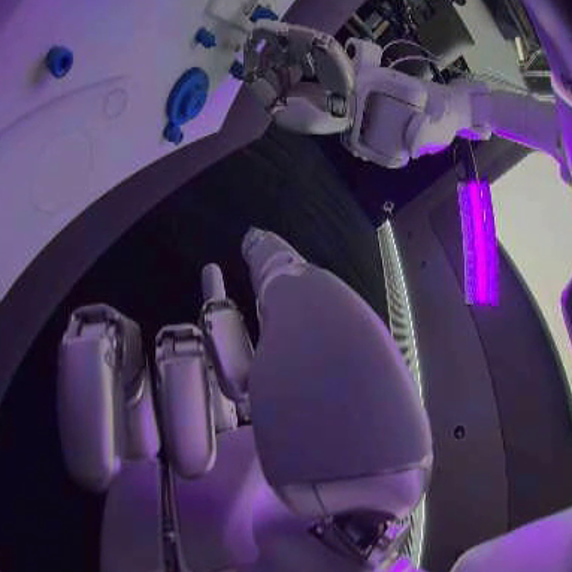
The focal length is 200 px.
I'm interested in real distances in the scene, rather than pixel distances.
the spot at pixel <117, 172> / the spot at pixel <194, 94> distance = 11.2 cm
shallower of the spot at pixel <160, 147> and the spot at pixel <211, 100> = the spot at pixel <160, 147>
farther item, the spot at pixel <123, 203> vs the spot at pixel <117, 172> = the spot at pixel <123, 203>
